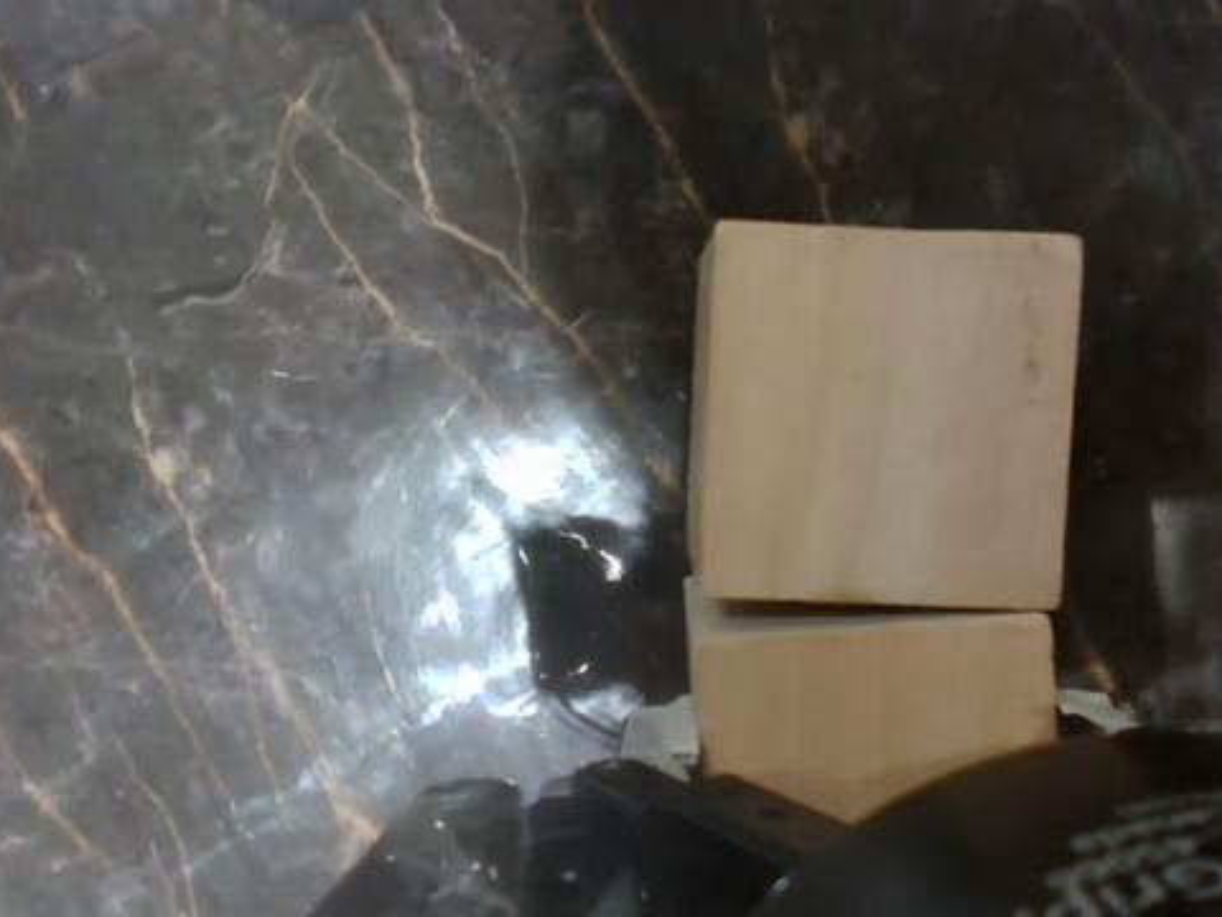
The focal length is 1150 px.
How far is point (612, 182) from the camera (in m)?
0.237
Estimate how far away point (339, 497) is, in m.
0.240
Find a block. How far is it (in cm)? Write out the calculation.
Pixel: (887, 334)
Edges: (876, 601), (891, 230)
Size in the image = √((891 - 876)² + (601 - 230)²) = 371 px
Actual size ≈ 5.9 cm
Depth = focal length × actual size / size in the image = 1150 × 5.9 / 371 = 18.3 cm
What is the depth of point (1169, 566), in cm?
24.5
